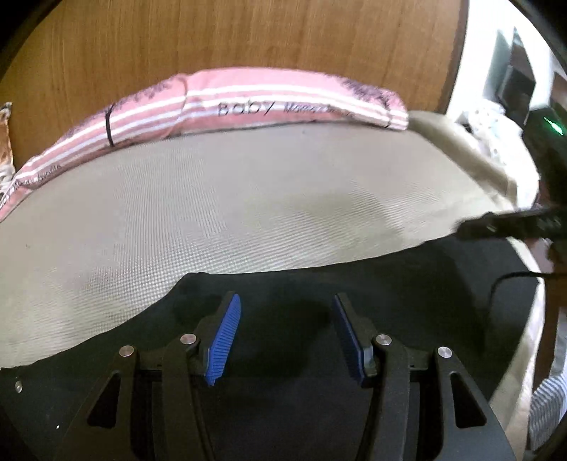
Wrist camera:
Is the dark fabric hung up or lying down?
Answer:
The dark fabric is lying down.
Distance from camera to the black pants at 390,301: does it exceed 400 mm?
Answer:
Nope
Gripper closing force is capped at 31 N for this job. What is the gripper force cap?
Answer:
The gripper closing force is capped at 31 N.
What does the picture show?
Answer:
A gripper with blue-tipped fingers is over dark fabric on a light grey bed-like surface, with a pink striped fabric item along the back.
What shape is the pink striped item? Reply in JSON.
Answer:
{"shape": "long and narrow"}
